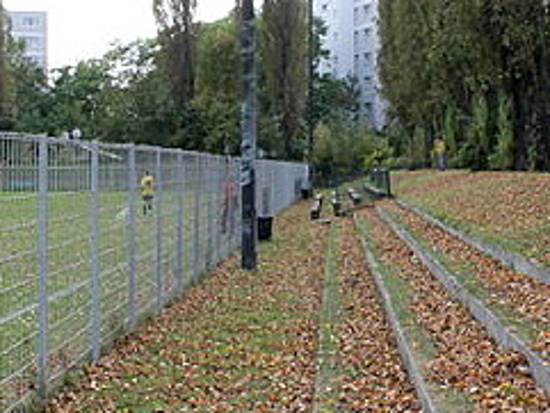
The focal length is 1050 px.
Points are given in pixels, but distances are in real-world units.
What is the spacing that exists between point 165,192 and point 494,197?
33.2 ft

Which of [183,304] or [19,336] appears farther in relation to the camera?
[183,304]

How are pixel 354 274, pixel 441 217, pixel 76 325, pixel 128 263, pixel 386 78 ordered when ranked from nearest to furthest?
pixel 76 325, pixel 128 263, pixel 354 274, pixel 441 217, pixel 386 78

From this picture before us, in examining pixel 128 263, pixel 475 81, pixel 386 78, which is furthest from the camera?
pixel 386 78

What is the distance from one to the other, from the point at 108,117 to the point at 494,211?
138 feet

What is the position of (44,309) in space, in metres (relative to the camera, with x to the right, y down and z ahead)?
(-1.61, 0.72, 7.42)

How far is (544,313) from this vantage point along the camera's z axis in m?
8.48

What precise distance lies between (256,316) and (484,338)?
13.6 ft

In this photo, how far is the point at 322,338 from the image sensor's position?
10.5m

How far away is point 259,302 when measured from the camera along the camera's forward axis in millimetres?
13610

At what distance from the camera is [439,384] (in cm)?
724

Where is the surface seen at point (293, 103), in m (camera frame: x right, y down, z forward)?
(0.98, -5.48, 55.66)

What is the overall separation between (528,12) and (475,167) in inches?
471

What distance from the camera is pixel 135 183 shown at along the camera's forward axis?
10.9 m

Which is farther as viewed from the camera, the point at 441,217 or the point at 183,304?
the point at 441,217

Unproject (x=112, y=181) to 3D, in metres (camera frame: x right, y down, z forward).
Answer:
(-1.52, -0.24, 9.86)

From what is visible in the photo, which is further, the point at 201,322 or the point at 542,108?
the point at 542,108

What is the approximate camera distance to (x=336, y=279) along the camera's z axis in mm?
15876

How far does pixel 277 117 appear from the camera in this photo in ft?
182

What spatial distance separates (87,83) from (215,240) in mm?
60856

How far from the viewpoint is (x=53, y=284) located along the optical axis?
7.83 metres

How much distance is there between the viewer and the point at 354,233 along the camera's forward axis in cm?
2480

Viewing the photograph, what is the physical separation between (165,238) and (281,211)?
23.4 m
